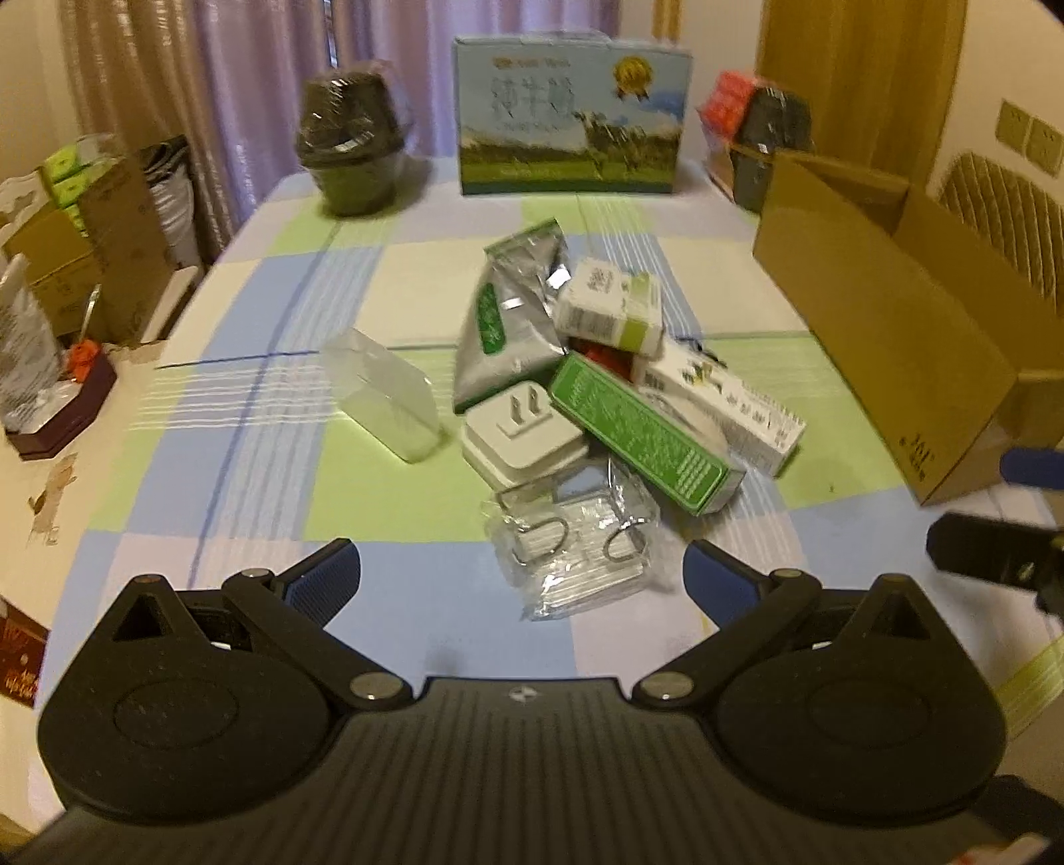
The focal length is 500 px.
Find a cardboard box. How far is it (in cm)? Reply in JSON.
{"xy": [947, 346], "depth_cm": 23.5}
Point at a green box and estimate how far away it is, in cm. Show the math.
Pixel: (699, 478)
Endpoints: (624, 460), (659, 413)
Apparent span = sqrt((659 - 624)**2 + (460 - 413)**2) = 59 px
Actual span ~ 3.1 cm
Distance from the camera = focal length * actual span / apparent span = 500 * 3.1 / 59 = 26.3 cm
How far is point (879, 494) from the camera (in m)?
0.287
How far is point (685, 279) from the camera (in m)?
0.455
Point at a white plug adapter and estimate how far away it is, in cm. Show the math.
Pixel: (515, 436)
Endpoints: (469, 462), (561, 415)
Apparent span = sqrt((561 - 469)**2 + (462 - 415)**2) = 103 px
Actual span ~ 6.2 cm
Distance from the camera = focal length * actual span / apparent span = 500 * 6.2 / 103 = 30.1 cm
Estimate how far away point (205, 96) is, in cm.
102.7
